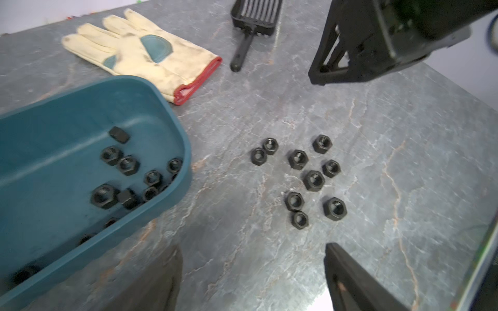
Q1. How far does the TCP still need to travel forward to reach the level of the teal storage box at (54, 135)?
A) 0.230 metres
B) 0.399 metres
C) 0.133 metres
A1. C

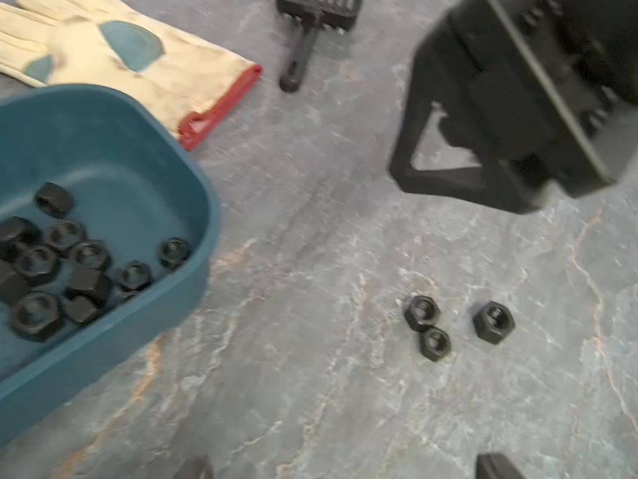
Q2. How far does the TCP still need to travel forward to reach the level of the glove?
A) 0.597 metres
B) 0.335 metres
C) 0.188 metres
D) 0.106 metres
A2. B

